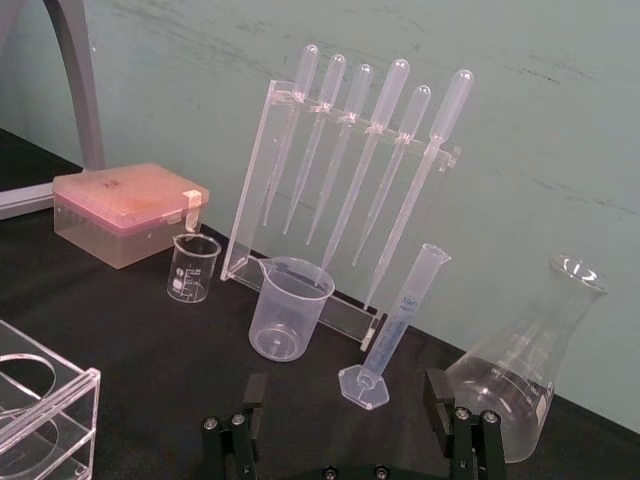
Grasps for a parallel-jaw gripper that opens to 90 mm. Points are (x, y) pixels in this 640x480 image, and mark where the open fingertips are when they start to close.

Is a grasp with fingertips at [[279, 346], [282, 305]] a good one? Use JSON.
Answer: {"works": true}

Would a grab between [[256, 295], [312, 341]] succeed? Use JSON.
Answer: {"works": true}

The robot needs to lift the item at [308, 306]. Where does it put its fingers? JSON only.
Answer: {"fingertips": [[243, 296], [321, 344]]}

